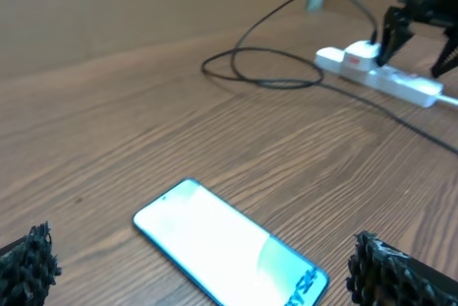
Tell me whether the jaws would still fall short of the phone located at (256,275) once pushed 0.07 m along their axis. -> Yes
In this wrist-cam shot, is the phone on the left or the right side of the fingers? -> Right
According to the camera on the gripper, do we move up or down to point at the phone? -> Down
